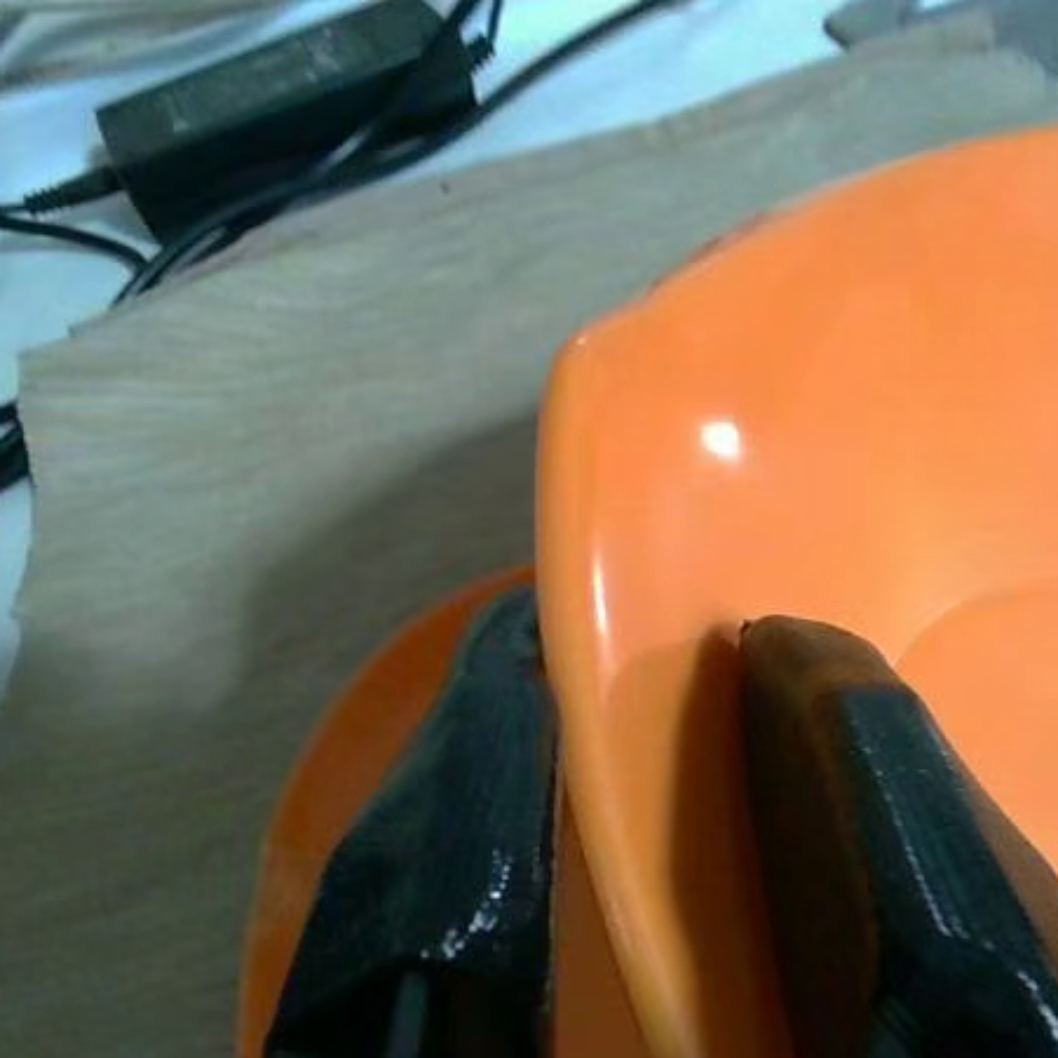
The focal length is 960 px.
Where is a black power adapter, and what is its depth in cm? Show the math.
Position in the image: (195, 141)
Opposite edges: (116, 180), (463, 41)
Size in pixels = sqrt((463 - 116)**2 + (180 - 41)**2) = 374 px
Physical size ~ 13.4 cm
Distance from the camera = focal length * physical size / size in pixels = 960 * 13.4 / 374 = 34.4 cm
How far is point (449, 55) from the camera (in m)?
0.351
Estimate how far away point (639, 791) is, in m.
0.079
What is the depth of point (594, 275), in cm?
29.5
